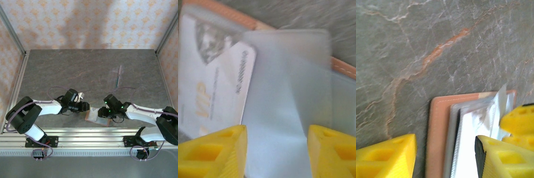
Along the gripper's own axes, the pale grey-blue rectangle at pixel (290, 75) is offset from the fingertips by 0.2 inches right, 1.1 inches up and 0.4 inches forward.
